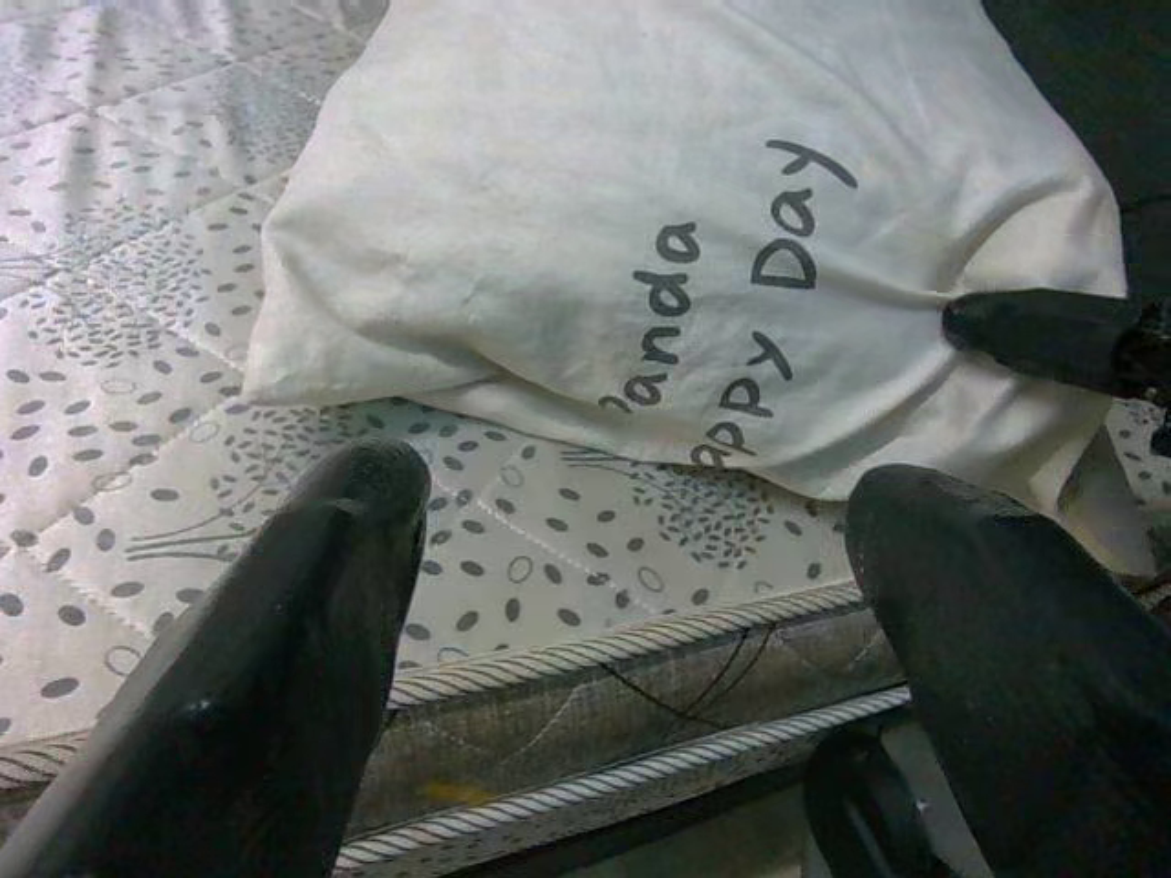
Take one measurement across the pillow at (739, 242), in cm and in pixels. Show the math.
Real size ≈ 31.6 cm
Endpoints: (265, 223), (1121, 258)
Apparent size = √((1121 - 265)² + (258 - 223)²) = 857 px
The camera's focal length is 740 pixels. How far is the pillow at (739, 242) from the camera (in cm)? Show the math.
Depth = focal length × real size / apparent size = 740 × 31.6 / 857 = 27.3 cm
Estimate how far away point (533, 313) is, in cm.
27.7
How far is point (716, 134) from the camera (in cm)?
26.7
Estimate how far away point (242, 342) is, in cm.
31.6
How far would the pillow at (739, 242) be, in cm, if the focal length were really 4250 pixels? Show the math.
Depth = focal length × real size / apparent size = 4250 × 31.6 / 857 = 156.7 cm
